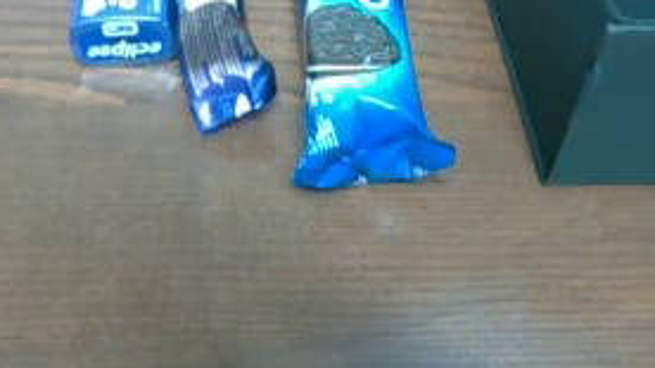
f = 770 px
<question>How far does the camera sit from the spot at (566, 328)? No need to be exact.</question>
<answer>25 centimetres</answer>
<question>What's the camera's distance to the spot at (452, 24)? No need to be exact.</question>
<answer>36 centimetres</answer>
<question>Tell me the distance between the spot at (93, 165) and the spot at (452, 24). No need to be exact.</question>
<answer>17 centimetres</answer>
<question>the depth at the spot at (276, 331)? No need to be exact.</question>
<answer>25 centimetres</answer>
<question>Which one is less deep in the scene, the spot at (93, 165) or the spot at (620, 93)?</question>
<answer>the spot at (620, 93)</answer>
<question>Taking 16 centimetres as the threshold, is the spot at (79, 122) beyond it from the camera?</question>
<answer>yes</answer>
